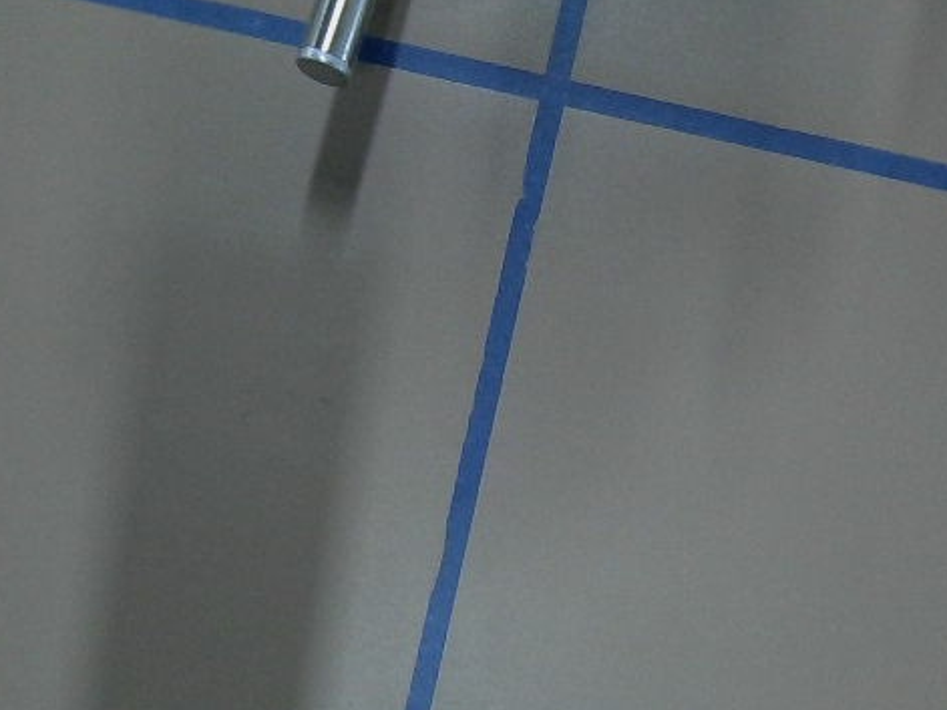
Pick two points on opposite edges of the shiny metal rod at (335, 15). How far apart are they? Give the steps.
Physical size ~ 1.7 cm
Endpoints: (314, 9), (364, 25)
Size in pixels = sqrt((364 - 314)**2 + (25 - 9)**2) = 52 px
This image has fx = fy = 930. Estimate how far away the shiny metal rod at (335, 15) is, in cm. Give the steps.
Distance from the camera = focal length * physical size / size in pixels = 930 * 1.7 / 52 = 30.4 cm
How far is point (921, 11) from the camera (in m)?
0.365
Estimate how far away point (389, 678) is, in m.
0.377
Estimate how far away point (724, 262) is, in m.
0.369
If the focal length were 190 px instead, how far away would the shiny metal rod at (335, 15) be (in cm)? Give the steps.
Distance from the camera = focal length * physical size / size in pixels = 190 * 1.7 / 52 = 6.2 cm
